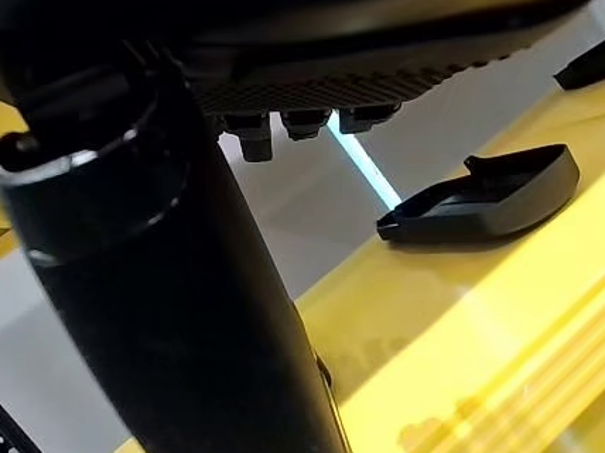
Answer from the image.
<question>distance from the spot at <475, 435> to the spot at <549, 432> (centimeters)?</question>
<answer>approx. 4.9 centimetres</answer>
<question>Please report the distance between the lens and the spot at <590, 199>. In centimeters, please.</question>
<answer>approx. 39.9 centimetres</answer>
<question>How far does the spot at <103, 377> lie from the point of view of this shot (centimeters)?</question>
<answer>approx. 6.9 centimetres</answer>
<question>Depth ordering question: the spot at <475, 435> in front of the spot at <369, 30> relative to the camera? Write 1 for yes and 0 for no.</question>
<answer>0</answer>
